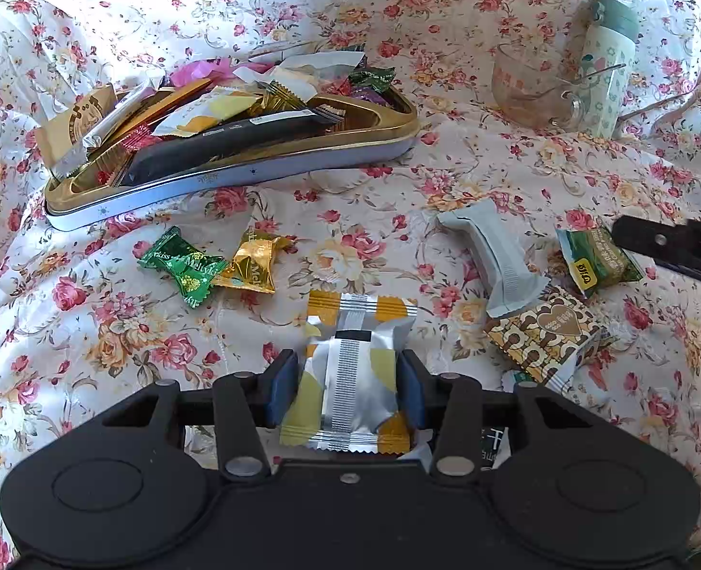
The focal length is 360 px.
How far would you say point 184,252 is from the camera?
0.617 feet

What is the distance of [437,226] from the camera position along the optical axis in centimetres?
22.0

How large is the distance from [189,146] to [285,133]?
0.185 feet

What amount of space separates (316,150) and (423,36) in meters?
0.24

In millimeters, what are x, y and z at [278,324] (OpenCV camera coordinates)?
(-36, 20, 176)

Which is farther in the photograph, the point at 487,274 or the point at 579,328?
the point at 487,274

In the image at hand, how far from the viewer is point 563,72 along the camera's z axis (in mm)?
334

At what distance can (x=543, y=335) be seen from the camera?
14.9cm

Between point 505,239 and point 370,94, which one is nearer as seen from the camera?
point 505,239

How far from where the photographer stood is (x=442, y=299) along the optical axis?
0.623ft

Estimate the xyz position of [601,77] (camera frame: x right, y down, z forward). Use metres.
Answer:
(0.280, -0.229, 0.274)

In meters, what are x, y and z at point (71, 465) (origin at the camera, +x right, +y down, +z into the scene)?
(-0.055, 0.036, 0.048)

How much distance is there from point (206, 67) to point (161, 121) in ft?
0.27

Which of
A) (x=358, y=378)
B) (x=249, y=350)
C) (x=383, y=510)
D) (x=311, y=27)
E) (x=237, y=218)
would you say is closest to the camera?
(x=383, y=510)

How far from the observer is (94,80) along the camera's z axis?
266 millimetres

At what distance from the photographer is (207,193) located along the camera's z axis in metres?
0.22

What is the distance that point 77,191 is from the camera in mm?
193

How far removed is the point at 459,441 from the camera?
6.7cm

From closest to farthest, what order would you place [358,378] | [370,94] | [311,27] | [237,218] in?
[358,378] < [237,218] < [370,94] < [311,27]

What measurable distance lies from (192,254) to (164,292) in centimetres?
2.7

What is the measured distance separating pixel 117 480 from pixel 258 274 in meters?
0.14

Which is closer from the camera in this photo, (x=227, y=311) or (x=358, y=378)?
(x=358, y=378)
